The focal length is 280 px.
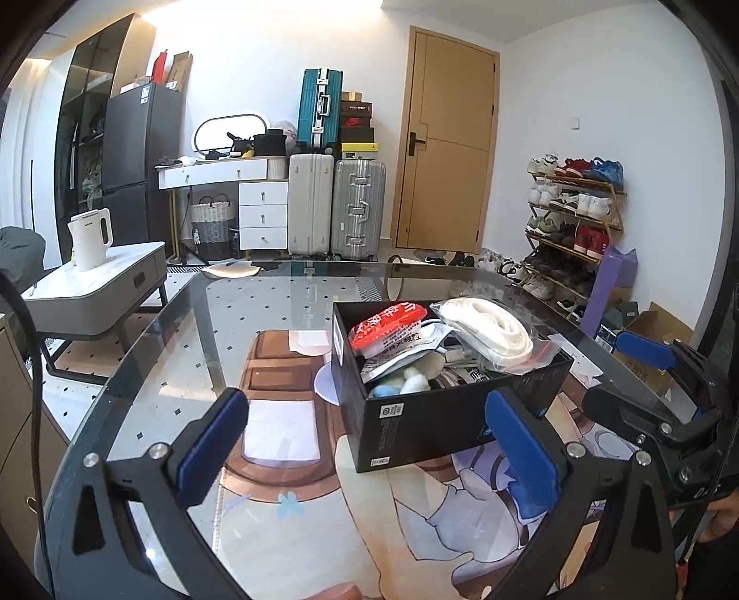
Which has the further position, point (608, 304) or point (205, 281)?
point (608, 304)

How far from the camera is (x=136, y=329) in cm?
97.5

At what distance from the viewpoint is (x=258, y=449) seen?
17.6 centimetres

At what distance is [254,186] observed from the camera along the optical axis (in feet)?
5.470

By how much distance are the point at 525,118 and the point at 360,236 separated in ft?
5.789

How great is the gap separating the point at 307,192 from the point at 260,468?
1816mm

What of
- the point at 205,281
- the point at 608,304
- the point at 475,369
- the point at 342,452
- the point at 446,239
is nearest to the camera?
the point at 342,452

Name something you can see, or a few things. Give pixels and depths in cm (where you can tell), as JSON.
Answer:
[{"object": "shoe rack", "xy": [573, 222], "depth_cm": 134.4}, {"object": "black box", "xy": [444, 416], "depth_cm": 15.9}, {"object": "glass table", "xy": [259, 305]}, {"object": "white kettle", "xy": [93, 240]}, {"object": "red-and-white packet", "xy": [386, 326], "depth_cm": 19.2}]

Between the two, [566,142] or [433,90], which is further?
[433,90]

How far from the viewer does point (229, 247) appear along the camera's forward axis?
6.125 feet

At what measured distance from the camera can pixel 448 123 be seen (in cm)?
205.3

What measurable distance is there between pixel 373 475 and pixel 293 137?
2049mm

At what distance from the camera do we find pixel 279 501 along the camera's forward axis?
0.142 meters

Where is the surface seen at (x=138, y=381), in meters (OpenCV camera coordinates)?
(-0.237, 0.077, 0.215)

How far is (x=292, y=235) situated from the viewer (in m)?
1.855

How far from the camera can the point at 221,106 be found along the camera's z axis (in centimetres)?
163.8

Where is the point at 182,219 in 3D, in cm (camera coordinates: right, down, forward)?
(-147.1, -69.7, 182.7)

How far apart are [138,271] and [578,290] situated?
6.907ft
